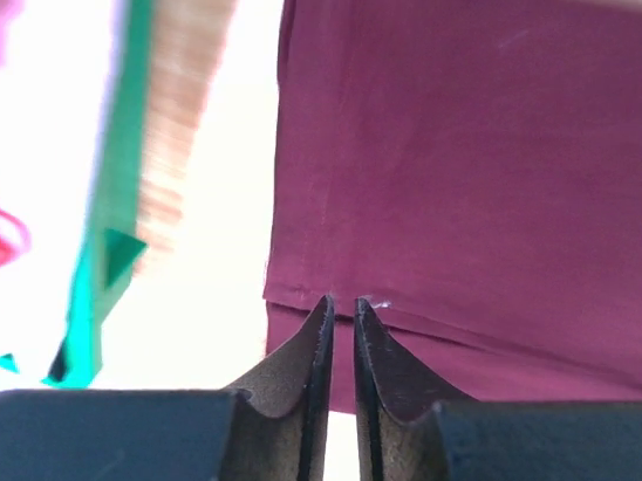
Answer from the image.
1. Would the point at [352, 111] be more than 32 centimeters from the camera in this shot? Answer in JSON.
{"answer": false}
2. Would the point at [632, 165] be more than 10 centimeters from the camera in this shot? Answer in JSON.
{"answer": true}
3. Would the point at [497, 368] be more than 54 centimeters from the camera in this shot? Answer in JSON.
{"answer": false}
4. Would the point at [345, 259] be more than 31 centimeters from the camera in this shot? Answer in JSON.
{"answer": false}
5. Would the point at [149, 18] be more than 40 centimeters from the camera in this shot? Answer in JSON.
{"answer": false}
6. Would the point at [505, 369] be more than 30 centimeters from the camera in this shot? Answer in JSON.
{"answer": false}
